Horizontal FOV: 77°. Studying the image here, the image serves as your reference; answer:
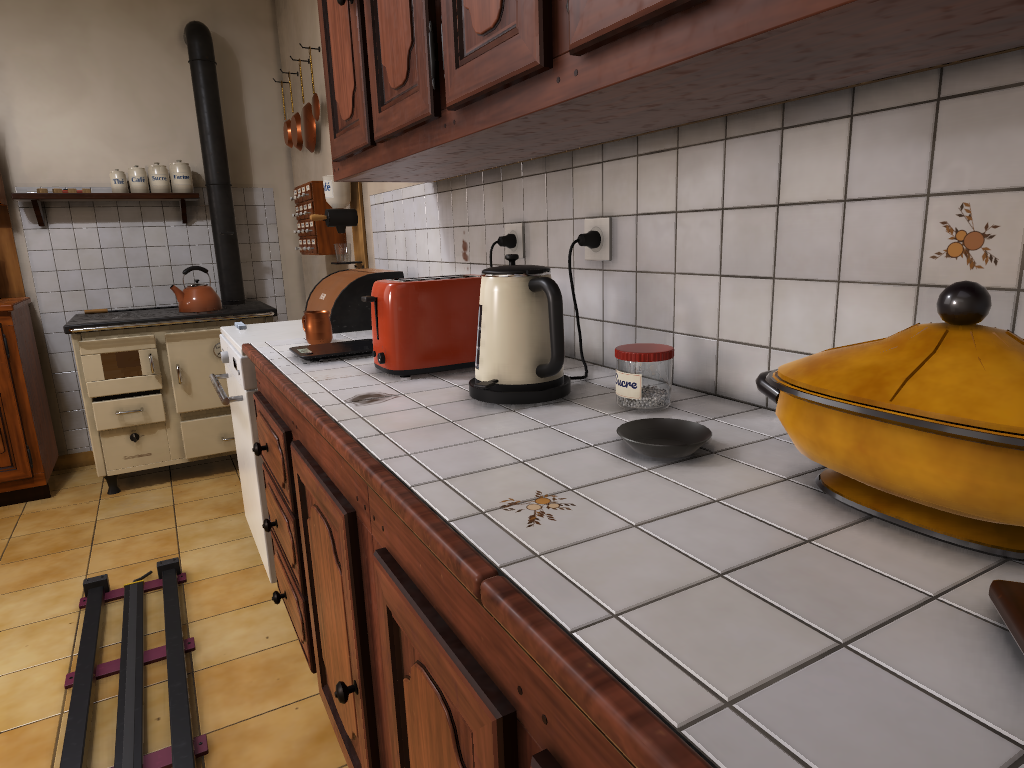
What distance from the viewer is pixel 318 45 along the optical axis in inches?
114.55

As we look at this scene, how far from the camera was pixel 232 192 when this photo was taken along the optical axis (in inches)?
141.92

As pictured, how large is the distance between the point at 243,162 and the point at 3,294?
1.35m

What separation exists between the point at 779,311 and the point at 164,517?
8.961 feet

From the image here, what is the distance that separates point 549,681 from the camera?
0.51m

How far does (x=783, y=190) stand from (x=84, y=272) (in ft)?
11.69

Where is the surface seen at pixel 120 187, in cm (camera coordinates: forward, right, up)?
(325.4, -197.1, 98.9)

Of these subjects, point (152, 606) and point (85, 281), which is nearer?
point (152, 606)

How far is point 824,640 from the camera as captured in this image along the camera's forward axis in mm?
437

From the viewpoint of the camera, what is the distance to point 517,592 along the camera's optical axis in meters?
0.51

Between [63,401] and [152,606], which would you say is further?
[63,401]

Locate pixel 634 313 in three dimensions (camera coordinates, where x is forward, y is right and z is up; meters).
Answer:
(1.240, 0.235, 0.135)

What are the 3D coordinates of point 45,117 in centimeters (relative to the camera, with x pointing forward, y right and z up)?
(315.4, -227.8, 130.1)

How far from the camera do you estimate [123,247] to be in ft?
11.16

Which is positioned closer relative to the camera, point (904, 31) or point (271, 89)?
point (904, 31)

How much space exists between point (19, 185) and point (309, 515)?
9.771 ft

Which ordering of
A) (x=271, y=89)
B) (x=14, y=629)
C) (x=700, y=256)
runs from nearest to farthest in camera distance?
1. (x=700, y=256)
2. (x=14, y=629)
3. (x=271, y=89)

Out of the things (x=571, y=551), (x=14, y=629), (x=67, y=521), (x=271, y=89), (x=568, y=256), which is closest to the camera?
(x=571, y=551)

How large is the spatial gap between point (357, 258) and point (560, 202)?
1.57 m

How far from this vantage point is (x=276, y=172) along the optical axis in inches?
145.72

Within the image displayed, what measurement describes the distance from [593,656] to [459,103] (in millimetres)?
905

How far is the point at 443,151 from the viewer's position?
1286mm

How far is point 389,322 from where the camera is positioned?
4.223 ft
